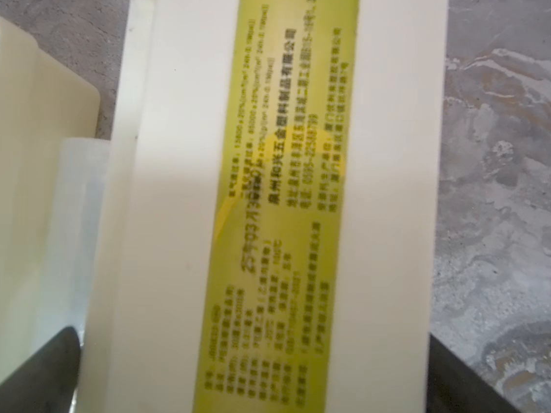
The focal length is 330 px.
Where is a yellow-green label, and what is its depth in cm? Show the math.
Pixel: (260, 389)
Endpoints: (216, 211), (339, 222)
Span in pixels = √((339 − 216)² + (222 − 211)²) = 123 px
Physical span ≈ 2.9 cm
Distance = focal length × physical span ÷ span in pixels = 330 × 2.9 ÷ 123 = 7.8 cm
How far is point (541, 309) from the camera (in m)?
0.153
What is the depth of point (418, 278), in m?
0.075
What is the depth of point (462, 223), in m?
0.160
